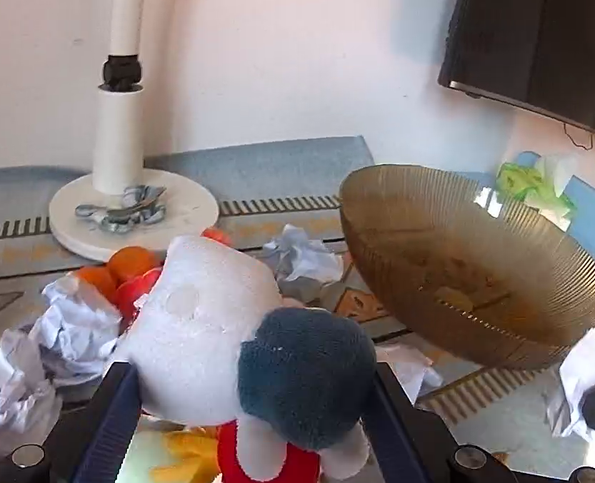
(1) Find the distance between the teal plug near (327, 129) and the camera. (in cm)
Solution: I can't spot any teal plug.
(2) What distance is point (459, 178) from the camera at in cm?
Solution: 45.8 centimeters.
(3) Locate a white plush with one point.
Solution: (206, 330)
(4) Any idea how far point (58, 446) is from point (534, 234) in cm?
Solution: 47.4 centimeters.
